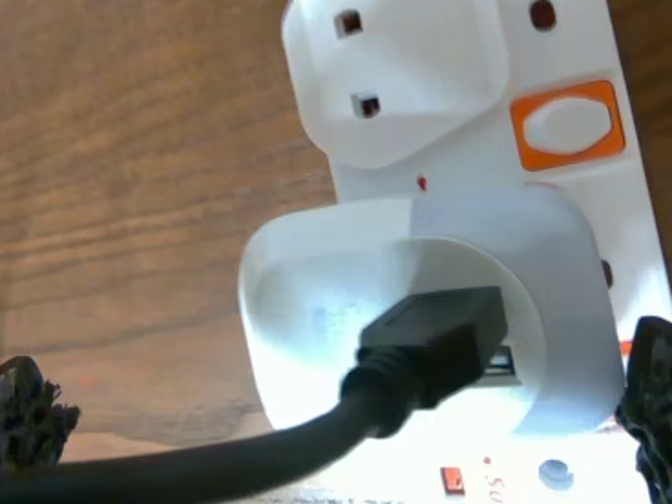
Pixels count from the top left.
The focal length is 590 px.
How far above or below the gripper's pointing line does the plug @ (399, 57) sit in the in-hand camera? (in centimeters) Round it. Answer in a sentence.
The plug @ (399, 57) is 4 cm up.
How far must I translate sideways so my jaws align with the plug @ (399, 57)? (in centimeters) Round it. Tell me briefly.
Roughly 2 cm right for the plug @ (399, 57).
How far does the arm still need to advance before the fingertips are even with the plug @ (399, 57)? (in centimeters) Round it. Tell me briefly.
Looks like 5 cm.
